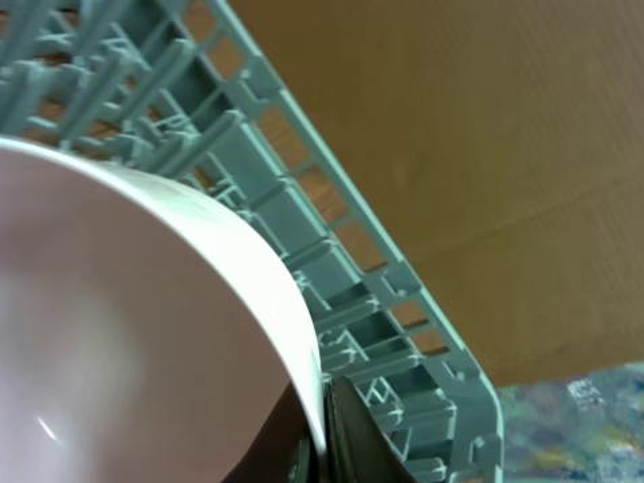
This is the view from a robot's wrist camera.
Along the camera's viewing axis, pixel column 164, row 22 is 12.5 in out.
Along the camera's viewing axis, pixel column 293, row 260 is 13.8 in out.
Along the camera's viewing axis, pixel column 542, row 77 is 15.3 in out.
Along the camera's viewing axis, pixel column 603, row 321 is 18.8 in out.
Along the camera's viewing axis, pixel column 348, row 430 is 2.7 in out.
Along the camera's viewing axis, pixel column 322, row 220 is 13.6 in out.
